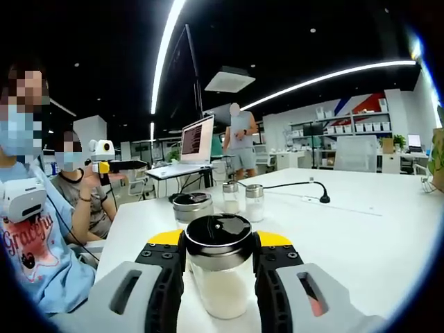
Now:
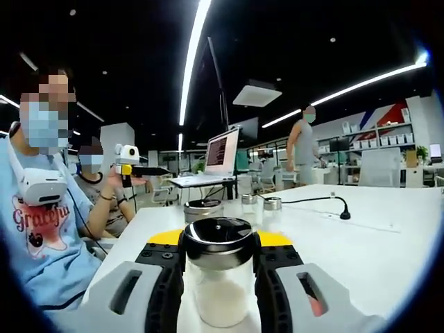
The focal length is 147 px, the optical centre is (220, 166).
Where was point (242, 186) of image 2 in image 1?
[217, 173]
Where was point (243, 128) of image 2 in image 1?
[216, 115]
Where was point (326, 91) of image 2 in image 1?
[301, 78]
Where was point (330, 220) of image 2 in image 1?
[310, 204]
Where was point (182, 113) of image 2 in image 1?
[154, 102]
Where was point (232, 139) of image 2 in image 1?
[207, 126]
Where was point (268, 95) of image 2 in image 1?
[241, 81]
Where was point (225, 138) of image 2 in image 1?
[199, 126]
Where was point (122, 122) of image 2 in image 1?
[94, 115]
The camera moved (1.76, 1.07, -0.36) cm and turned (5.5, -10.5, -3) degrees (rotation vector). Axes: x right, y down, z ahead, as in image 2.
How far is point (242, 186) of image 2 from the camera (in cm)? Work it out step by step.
Match in image 1: (217, 173)
Lens distortion: small
With the camera's turn undone = (217, 173) rotated by (-5.5, 10.5, 3) degrees = (244, 188)
Disparity in x = 244 - 242 = 2 px, too small to triangulate
Depth by eye ≈ 222.4 cm
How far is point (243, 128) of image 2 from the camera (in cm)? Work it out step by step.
Match in image 1: (216, 115)
Lens distortion: small
With the camera's turn undone = (216, 115) rotated by (-5.5, 10.5, 3) degrees = (245, 130)
Disparity in x = 245 - 243 = 2 px, too small to triangulate
Depth by eye ≈ 205.7 cm
